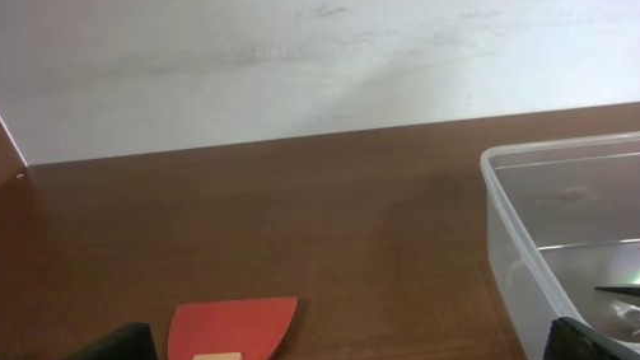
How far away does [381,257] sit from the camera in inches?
14.47

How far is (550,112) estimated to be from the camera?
580mm

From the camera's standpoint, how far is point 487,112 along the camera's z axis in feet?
1.952

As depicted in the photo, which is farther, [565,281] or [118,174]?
[118,174]

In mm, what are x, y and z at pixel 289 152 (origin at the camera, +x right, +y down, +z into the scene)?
(-42, -39, 594)

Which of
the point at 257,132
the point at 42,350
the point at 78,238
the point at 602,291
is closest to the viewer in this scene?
the point at 602,291

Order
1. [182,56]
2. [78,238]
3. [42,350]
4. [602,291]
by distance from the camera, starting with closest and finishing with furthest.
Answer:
[602,291] < [42,350] < [78,238] < [182,56]

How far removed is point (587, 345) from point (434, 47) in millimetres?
538

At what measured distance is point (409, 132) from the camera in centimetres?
59.1

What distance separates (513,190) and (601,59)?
37.7 cm

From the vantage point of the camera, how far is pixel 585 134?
510 mm

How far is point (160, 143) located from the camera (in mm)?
653

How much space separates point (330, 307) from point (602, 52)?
20.39 inches

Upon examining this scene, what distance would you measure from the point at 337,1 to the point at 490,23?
20.4cm

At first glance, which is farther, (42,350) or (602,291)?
(42,350)

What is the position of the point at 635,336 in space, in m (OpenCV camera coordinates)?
(0.211, 0.104, 0.253)

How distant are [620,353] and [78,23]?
26.68 inches

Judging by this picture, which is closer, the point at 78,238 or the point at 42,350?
the point at 42,350

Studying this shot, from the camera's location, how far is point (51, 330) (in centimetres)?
35.6

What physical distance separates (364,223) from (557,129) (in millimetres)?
318

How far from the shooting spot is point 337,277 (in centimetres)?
35.4

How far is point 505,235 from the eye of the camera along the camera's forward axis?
0.245m

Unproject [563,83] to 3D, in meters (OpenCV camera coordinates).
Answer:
(0.347, -0.139, 0.566)
